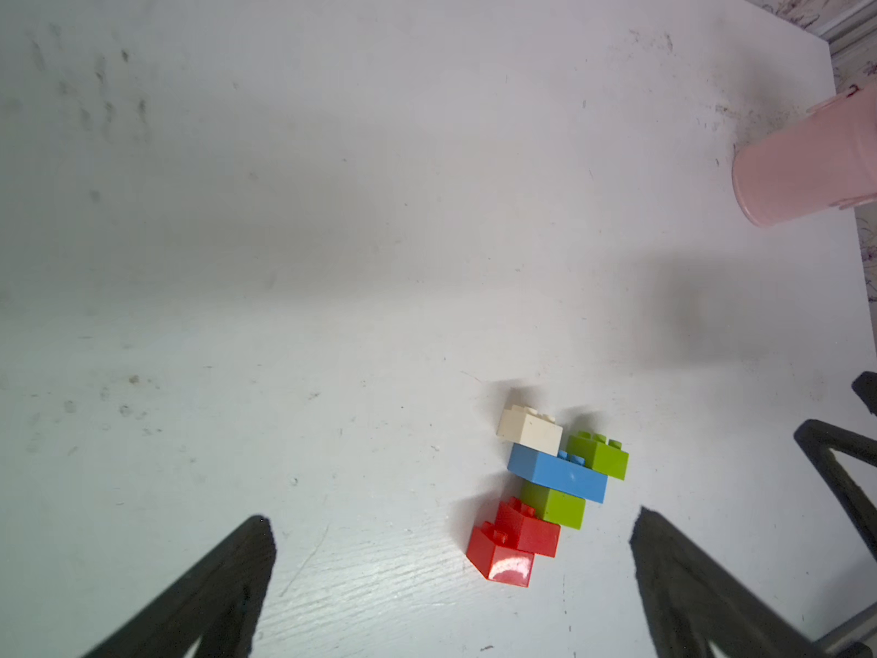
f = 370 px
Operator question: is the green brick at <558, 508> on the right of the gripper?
Yes
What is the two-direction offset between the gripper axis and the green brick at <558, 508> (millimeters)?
Move 68 mm right and 124 mm down.
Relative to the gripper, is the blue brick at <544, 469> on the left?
No
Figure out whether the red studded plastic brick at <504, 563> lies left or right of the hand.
Right, that's it.
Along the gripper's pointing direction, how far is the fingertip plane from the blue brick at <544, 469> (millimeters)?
Estimated 113 mm.
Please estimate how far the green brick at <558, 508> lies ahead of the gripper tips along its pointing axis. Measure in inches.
4.1 in.
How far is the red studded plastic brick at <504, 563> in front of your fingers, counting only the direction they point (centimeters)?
Approximately 8.1 cm.
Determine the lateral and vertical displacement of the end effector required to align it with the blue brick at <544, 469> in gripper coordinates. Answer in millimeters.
You'd move 57 mm right and 100 mm down.
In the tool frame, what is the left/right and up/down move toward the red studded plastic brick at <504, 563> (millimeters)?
You'd move 30 mm right and 142 mm down.
